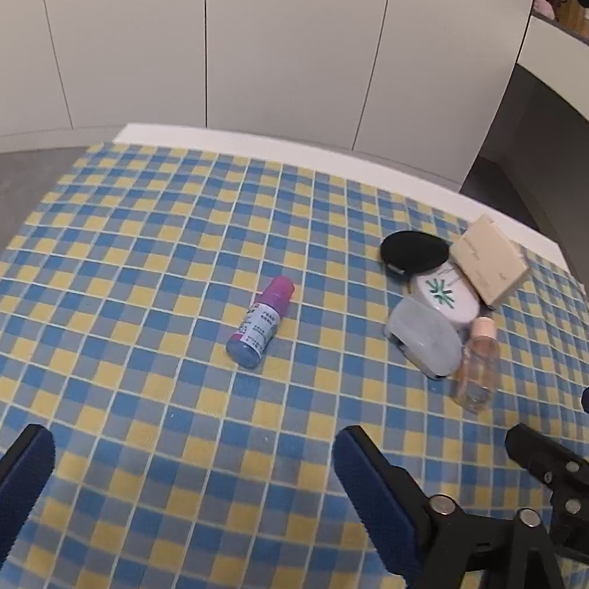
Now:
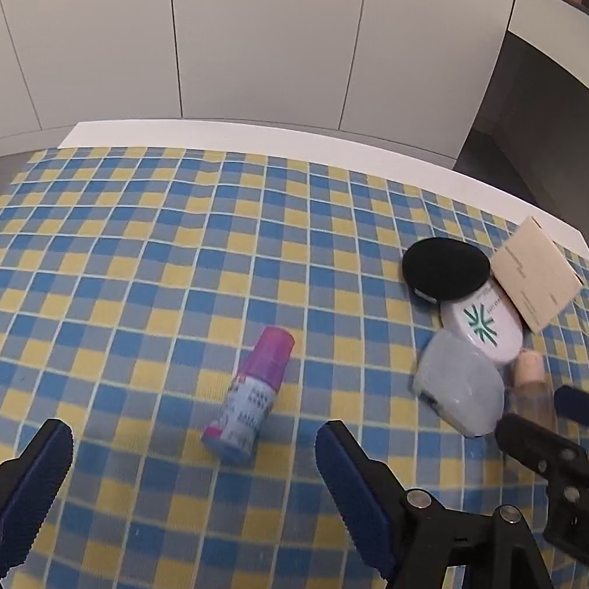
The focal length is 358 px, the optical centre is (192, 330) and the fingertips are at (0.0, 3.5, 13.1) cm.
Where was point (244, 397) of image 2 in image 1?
[257, 317]
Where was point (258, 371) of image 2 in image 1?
[268, 301]
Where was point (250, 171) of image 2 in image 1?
[268, 174]
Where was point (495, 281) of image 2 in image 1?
[456, 265]
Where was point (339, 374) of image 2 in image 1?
[327, 316]
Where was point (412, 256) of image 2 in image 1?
[388, 242]
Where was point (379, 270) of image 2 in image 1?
[363, 251]
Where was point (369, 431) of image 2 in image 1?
[348, 357]
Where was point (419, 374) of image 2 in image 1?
[389, 324]
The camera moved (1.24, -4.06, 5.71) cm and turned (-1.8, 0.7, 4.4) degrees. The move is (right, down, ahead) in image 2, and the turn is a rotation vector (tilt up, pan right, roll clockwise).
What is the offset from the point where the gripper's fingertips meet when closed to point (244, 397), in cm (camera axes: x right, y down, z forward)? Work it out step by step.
Same point in image 1: (257, 317)
Lens distortion: small
Without the rotation = (257, 317) rotated by (1.8, -0.7, -4.4) degrees = (251, 301)
Shift in y = 301 - 397 = -96 px
Pixels from centre = 301 - 330 = -29 px
Depth = (focal length * move down - pixels from centre * move ahead) / shift = (358 * (-4.06) - (-29) * 5.71) / (-96) = (-1453.48 - (-165.59)) / (-96) = -1287.89 / (-96) = 13.4 cm
Right of the camera = (x - centre x) * depth / focal length = (244 - 192) * 13.4 / 358 = 1.9 cm
Down from the camera = (y - centre y) * depth / focal length = (397 - 330) * 13.4 / 358 = 2.5 cm
From the fingertips = (right, down, depth) - fingertips = (1.9, 2.5, 13.4) - (0.0, 3.5, 13.1) = (1.9, -1.0, 0.3) cm
If I closed now, would that point be between the fingertips? yes
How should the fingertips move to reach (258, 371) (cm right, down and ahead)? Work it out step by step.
Same point in image 1: (268, 301)
Lens distortion: small
Without the rotation = (268, 301) rotated by (1.8, -0.7, -4.4) degrees = (261, 284)
Shift in y = 284 - 371 = -87 px
Pixels from centre = 284 - 330 = -46 px
Depth = (focal length * move down - pixels from centre * move ahead) / shift = (358 * (-4.06) - (-46) * 5.71) / (-87) = (-1453.48 - (-262.66)) / (-87) = -1190.82 / (-87) = 13.7 cm
Right of the camera = (x - centre x) * depth / focal length = (258 - 192) * 13.7 / 358 = 2.5 cm
Down from the camera = (y - centre y) * depth / focal length = (371 - 330) * 13.7 / 358 = 1.6 cm
From the fingertips = (right, down, depth) - fingertips = (2.5, 1.6, 13.7) - (0.0, 3.5, 13.1) = (2.5, -1.9, 0.6) cm
If I closed now, would that point be between the fingertips? maybe
